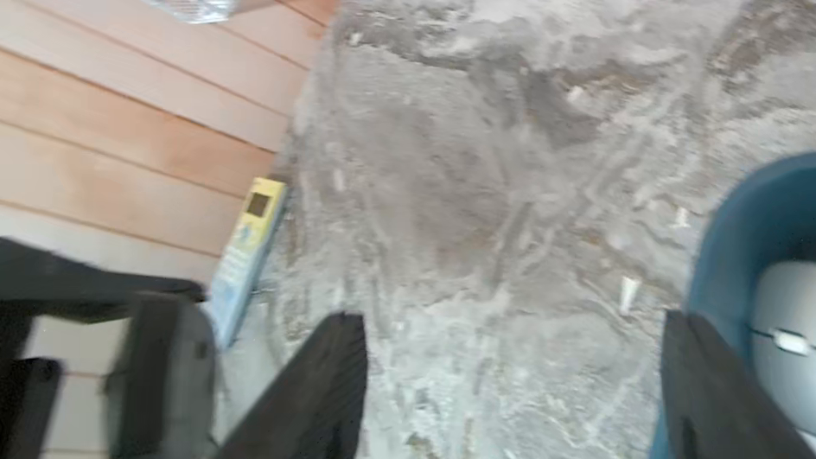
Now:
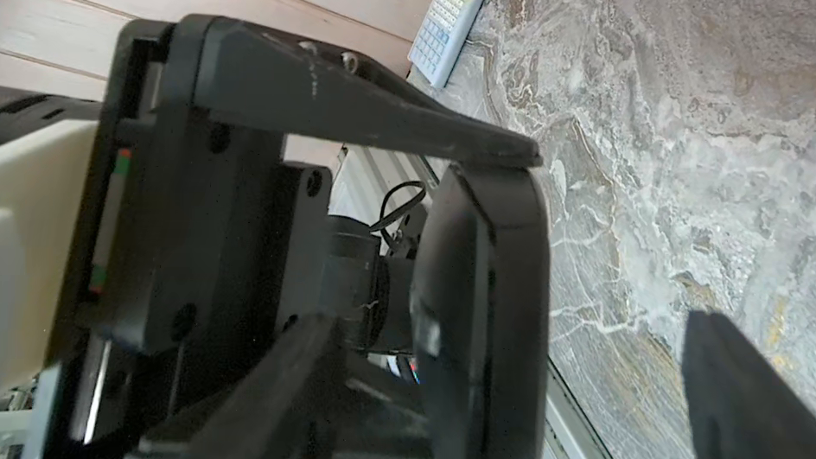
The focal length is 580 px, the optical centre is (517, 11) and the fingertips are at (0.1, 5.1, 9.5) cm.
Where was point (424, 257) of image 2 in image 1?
[126, 361]
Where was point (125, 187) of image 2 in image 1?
out of view
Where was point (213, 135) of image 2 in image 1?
out of view
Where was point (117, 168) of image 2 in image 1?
out of view
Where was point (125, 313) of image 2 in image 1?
out of view
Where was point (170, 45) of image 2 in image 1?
out of view
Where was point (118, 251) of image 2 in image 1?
out of view
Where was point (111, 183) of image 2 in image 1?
out of view
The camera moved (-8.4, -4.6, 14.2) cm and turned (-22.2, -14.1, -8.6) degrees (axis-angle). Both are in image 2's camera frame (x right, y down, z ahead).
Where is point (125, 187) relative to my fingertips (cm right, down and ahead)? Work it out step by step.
In image 1: out of view, so can't triangulate
Depth by eye ≈ 12.8 cm
Right of the camera ≈ -8.6 cm
Down from the camera ≈ 3.6 cm
From the fingertips = (right, down, depth) − fingertips = (-8.6, 3.6, 12.8) − (0.1, 5.1, 9.5) = (-8.7, -1.5, 3.3) cm
Would closing now pinch that exact spot? no
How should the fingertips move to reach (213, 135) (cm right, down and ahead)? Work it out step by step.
In image 1: out of view, so can't triangulate
Depth by eye ≈ 13.9 cm
Right of the camera ≈ -7.3 cm
Down from the camera ≈ 2.8 cm
From the fingertips = (right, down, depth) − fingertips = (-7.3, 2.8, 13.9) − (0.1, 5.1, 9.5) = (-7.4, -2.3, 4.4) cm
Would closing now pinch that exact spot? no
